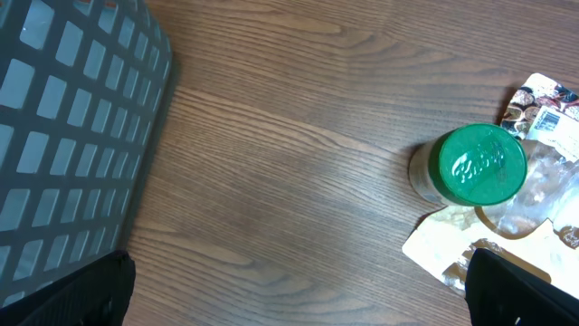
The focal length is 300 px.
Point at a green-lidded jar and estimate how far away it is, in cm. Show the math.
Pixel: (467, 170)
Edges: (468, 125), (468, 205)
Apparent span = 205 - 125 = 80 px
Real span ~ 6.2 cm
Depth = focal length * real span / apparent span = 300 * 6.2 / 80 = 23.2 cm
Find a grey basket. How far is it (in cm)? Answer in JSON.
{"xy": [85, 52], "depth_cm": 19.8}
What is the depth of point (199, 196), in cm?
33.6
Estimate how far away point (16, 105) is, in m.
0.161
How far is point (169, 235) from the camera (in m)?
0.335
